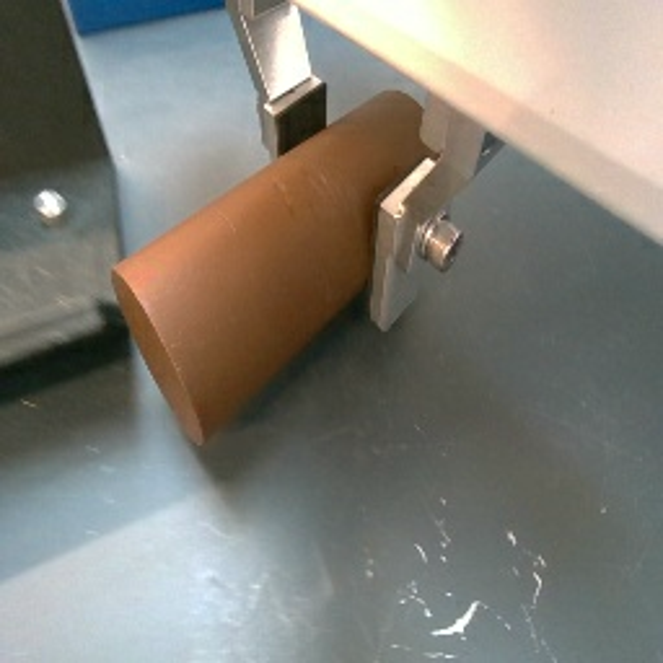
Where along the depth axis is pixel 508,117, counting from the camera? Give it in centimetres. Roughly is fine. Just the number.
6
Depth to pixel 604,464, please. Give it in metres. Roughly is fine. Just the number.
0.13
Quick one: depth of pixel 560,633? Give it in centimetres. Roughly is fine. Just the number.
11
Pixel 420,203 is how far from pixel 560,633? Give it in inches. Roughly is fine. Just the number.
4
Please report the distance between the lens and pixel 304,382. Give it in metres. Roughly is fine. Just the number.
0.14
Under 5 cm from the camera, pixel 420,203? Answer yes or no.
No
